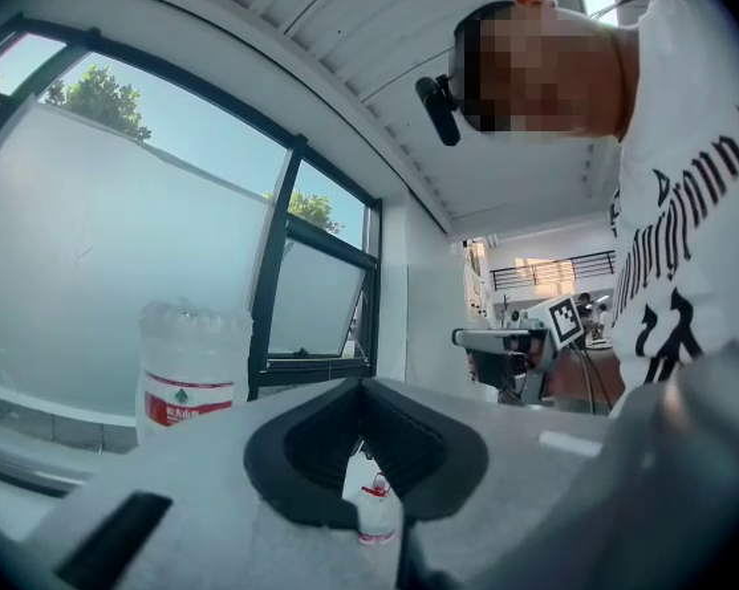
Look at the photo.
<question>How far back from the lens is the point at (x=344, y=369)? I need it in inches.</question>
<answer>about 51.7in</answer>
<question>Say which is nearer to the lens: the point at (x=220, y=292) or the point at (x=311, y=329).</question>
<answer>the point at (x=220, y=292)</answer>
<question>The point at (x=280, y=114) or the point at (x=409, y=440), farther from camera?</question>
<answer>the point at (x=280, y=114)</answer>
